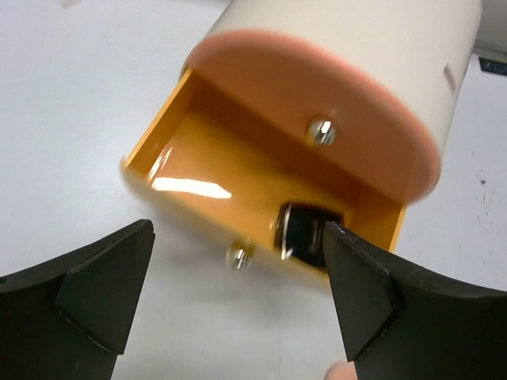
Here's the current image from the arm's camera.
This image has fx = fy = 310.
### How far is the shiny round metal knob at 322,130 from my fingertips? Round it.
~10 centimeters

